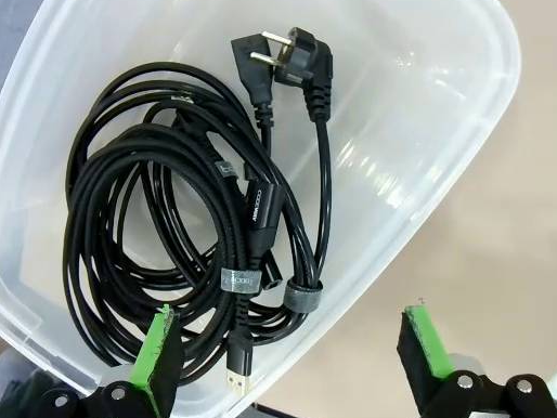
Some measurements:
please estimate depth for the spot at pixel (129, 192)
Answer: It's roughly 272 millimeters from the lens.
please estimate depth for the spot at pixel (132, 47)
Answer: It's roughly 244 millimeters from the lens.
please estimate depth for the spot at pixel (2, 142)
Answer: It's roughly 178 millimeters from the lens.
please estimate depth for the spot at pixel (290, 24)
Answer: It's roughly 250 millimeters from the lens.
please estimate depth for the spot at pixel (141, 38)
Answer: It's roughly 243 millimeters from the lens.
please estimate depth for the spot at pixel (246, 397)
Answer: It's roughly 222 millimeters from the lens.
